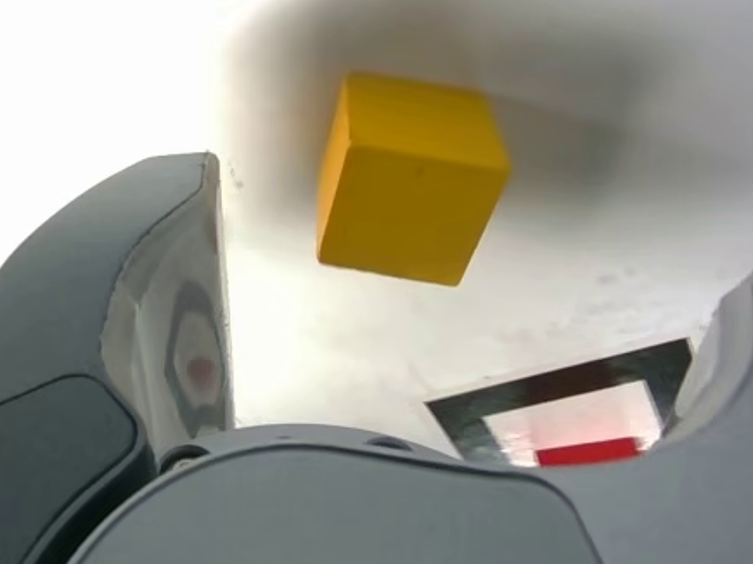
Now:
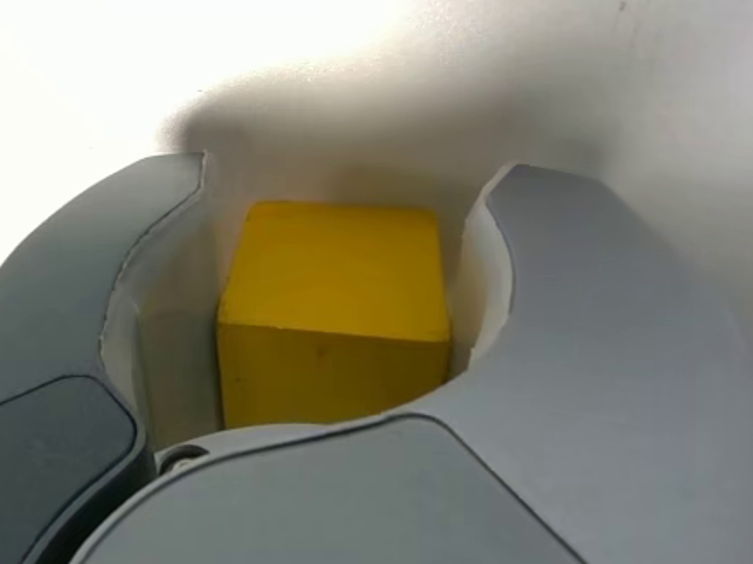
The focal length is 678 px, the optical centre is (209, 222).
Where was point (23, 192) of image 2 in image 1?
[127, 79]
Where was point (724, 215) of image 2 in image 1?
[656, 78]
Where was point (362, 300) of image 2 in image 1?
[412, 135]
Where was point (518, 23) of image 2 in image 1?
out of view
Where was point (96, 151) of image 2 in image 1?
[193, 42]
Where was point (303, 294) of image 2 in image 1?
[371, 133]
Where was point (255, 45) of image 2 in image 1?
out of view
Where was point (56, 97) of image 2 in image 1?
out of view
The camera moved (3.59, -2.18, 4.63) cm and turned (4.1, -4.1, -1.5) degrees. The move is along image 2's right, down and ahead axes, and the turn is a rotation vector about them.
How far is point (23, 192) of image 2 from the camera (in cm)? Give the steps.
Match in image 1: (127, 79)
Lens distortion: small
Without the rotation = (127, 79) rotated by (-4.1, 4.1, 1.5) degrees = (180, 128)
Parallax in x = 180 - 23 = 157 px
Pixels from centre = 180 - 209 = -29 px
Depth = (focal length * move right - pixels from centre * move ahead) / parallax = (678 * 3.59 - (-29) * 4.63) / 157 = (2434.02 - (-134.27)) / 157 = 2568.29 / 157 = 16.4 cm
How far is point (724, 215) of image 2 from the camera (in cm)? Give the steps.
Match in image 1: (656, 78)
Lens distortion: small
Without the rotation = (656, 78) rotated by (-4.1, 4.1, 1.5) degrees = (726, 135)
Parallax in y = 135 - 215 = -80 px
Pixels from centre = 135 - 222 = -87 px
Depth = (focal length * move down - pixels from centre * move ahead) / parallax = (678 * (-2.18) - (-87) * 4.63) / (-80) = (-1478.04 - (-402.81)) / (-80) = -1075.23 / (-80) = 13.4 cm
